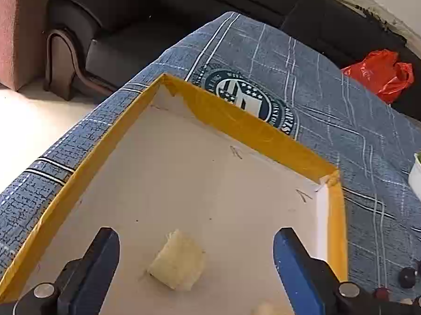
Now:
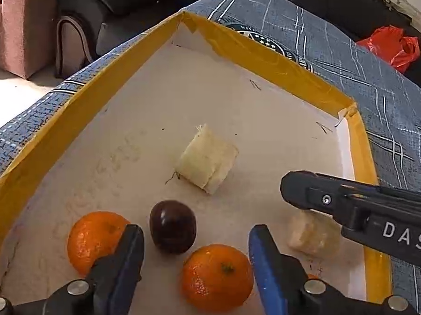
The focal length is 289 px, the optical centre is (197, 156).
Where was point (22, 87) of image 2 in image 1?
[11, 99]
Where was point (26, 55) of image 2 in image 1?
[16, 68]
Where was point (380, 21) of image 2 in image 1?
[374, 44]
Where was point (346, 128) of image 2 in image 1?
[326, 197]
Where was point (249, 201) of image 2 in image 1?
[217, 293]
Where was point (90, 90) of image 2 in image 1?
[62, 200]
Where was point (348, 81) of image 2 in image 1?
[336, 130]
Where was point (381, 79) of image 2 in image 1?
[370, 119]
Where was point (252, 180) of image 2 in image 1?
[222, 270]
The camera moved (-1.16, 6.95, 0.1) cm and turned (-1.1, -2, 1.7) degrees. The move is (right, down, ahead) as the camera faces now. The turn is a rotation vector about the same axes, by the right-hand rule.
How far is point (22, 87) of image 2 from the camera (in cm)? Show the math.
Match in image 1: (11, 99)
Lens distortion: too large to triangulate
Depth by eye: about 123.4 cm
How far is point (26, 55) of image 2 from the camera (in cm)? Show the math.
Match in image 1: (16, 68)
Lens distortion: too large to triangulate
Depth by eye: about 114.3 cm
